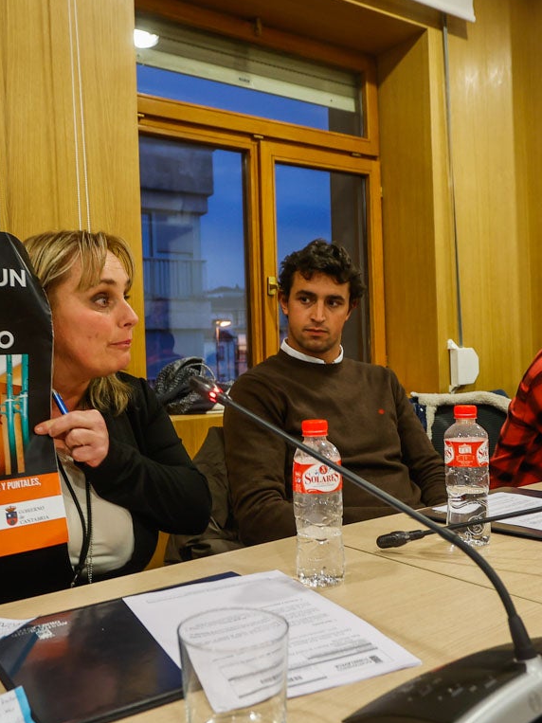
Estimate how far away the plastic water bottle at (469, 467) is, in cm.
120.6
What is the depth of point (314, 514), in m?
1.048
